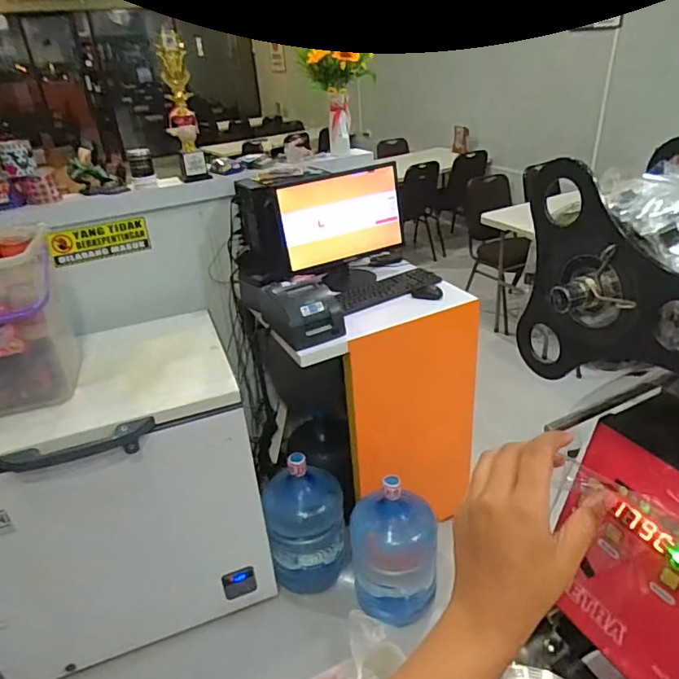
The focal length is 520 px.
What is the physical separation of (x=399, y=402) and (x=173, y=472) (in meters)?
0.695

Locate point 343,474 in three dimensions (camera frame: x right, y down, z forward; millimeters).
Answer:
(17, 509, 1969)

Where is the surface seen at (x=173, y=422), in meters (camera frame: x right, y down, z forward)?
(-0.427, 0.214, 1.335)

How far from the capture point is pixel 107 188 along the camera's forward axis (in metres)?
1.793

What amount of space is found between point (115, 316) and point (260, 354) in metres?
0.546

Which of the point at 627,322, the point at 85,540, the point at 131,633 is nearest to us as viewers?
the point at 627,322

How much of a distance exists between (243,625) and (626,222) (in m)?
1.493

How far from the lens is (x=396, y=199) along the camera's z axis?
68.91 inches

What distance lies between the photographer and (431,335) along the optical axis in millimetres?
1565

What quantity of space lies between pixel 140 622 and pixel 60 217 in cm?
127.4

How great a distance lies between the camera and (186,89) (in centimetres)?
166.7

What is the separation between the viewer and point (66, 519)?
4.504 ft

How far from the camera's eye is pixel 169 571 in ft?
5.167

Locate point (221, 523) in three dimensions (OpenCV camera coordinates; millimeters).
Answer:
(-349, 545, 1547)

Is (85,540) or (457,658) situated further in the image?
(85,540)

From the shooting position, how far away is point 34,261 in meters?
1.275

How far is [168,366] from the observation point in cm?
147.1

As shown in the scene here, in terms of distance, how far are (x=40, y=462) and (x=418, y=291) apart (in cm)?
114.0

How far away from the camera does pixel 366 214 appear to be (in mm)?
1755

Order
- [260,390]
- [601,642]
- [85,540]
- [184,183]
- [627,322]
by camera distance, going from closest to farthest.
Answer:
[627,322] < [601,642] < [85,540] < [184,183] < [260,390]

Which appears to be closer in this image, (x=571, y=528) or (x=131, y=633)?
(x=571, y=528)

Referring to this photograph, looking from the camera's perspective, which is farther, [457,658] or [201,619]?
[201,619]

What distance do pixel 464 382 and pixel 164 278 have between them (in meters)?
1.093
